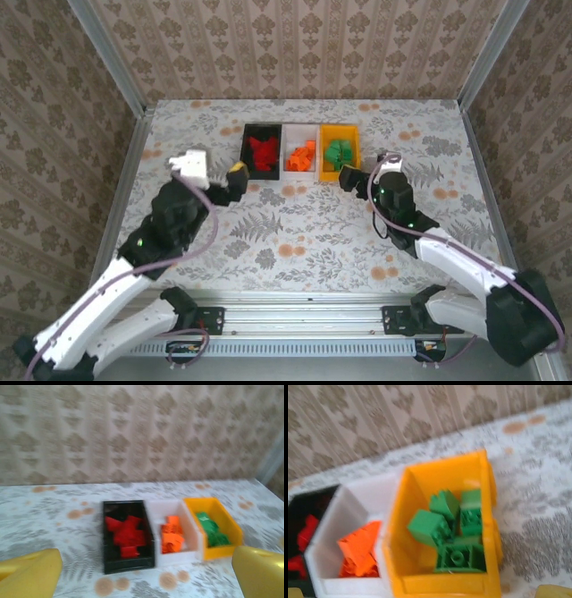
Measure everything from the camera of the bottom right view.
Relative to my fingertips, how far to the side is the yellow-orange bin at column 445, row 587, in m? 0.029m to the right or so.
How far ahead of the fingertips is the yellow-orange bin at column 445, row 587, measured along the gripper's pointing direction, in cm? 11.6cm in the pointing direction.
